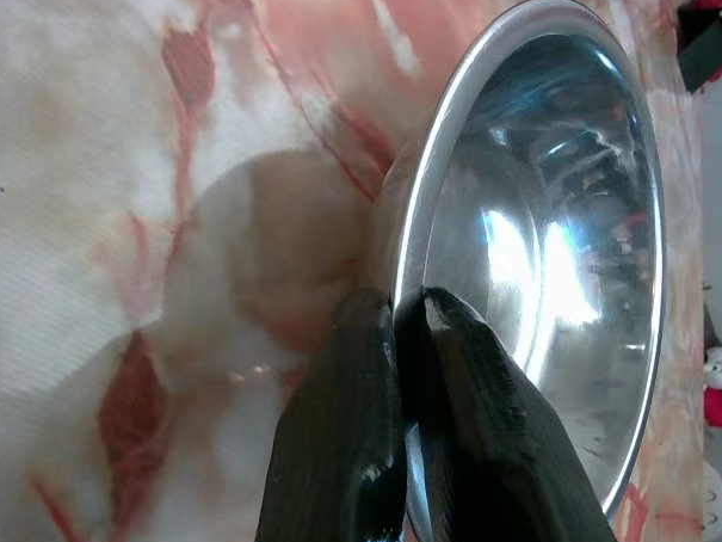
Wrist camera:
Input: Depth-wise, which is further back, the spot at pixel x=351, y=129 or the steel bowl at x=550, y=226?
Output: steel bowl at x=550, y=226
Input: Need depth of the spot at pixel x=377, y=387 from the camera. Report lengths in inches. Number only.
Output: 2.5
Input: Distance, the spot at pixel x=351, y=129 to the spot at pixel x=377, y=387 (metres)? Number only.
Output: 0.105
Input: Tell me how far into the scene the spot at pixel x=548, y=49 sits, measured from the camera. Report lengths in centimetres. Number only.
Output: 13.1
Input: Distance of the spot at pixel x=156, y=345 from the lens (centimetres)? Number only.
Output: 10.3
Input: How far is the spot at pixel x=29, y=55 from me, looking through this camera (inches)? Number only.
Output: 3.6
